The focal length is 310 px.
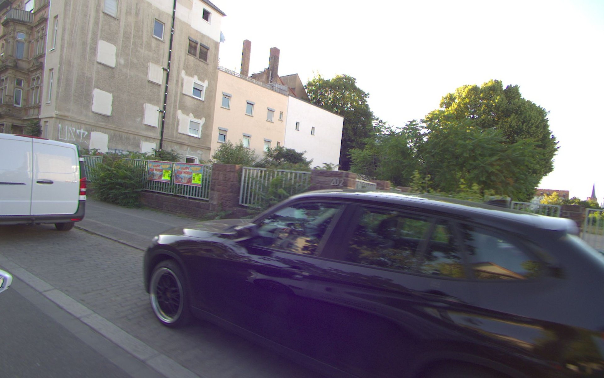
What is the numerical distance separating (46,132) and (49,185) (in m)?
22.4

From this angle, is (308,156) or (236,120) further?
(308,156)

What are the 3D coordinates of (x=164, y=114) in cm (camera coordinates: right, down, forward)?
(-1265, -727, 2831)

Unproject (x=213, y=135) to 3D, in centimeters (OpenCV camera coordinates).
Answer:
(-956, -637, 3305)

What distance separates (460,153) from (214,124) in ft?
85.8

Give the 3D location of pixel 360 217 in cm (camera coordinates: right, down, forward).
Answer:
(41, 14, 222)

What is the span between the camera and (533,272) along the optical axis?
6.60 ft

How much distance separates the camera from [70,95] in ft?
73.5

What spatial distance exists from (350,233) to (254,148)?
117 ft

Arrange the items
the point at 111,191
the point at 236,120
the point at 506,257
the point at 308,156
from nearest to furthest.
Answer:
the point at 506,257 → the point at 111,191 → the point at 236,120 → the point at 308,156

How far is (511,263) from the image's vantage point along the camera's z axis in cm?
217

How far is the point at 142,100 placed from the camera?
26.6 meters

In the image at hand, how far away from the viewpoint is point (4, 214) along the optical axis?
541cm

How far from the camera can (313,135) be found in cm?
4337

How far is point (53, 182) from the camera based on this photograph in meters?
5.93

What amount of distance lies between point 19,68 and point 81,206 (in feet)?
94.1

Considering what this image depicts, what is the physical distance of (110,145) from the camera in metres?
24.9

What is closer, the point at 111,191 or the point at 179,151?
the point at 111,191

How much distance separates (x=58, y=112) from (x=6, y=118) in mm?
7046

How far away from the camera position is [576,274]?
1.61 meters

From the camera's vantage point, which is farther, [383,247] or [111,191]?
[111,191]

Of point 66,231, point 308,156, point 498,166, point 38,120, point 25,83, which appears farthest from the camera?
point 308,156

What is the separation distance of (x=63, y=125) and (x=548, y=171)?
51504 millimetres
